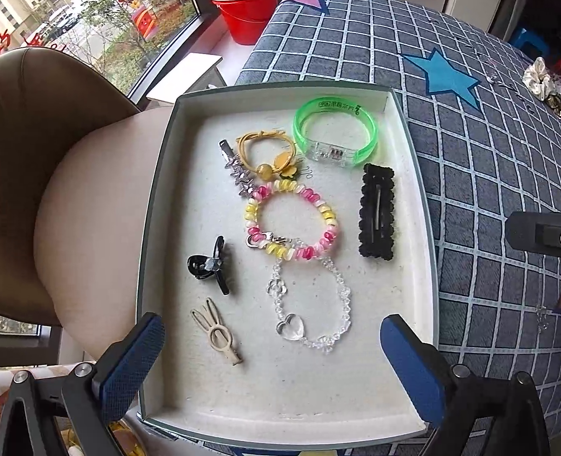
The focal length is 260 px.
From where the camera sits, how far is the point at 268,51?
28.2cm

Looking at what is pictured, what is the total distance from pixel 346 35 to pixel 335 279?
337 millimetres

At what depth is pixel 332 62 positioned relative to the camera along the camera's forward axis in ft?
0.882

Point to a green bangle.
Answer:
(333, 133)

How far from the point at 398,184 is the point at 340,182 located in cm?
5.4

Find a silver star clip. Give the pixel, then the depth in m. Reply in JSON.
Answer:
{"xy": [237, 170], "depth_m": 0.214}

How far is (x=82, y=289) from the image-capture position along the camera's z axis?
1.107 feet

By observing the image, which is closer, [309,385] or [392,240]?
[309,385]

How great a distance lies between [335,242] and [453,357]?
14.6cm

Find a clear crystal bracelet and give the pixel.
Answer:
[311, 309]

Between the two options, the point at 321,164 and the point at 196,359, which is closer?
the point at 196,359

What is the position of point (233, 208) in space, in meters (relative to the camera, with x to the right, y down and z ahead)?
(-0.039, -0.017, 0.213)

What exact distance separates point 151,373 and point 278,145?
224 millimetres

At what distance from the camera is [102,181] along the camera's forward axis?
15.69 inches

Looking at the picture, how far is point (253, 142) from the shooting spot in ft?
0.760

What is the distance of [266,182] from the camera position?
8.52 inches

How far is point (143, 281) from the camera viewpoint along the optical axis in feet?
0.560

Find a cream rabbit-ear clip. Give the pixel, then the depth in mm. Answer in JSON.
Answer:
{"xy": [216, 333], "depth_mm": 182}

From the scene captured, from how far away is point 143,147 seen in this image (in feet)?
1.343

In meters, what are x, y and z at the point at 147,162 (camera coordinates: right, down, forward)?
(-0.228, -0.116, 0.396)

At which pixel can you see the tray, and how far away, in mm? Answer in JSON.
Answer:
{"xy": [160, 205], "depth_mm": 199}

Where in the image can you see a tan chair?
[9,172]

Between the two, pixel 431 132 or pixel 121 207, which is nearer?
pixel 431 132
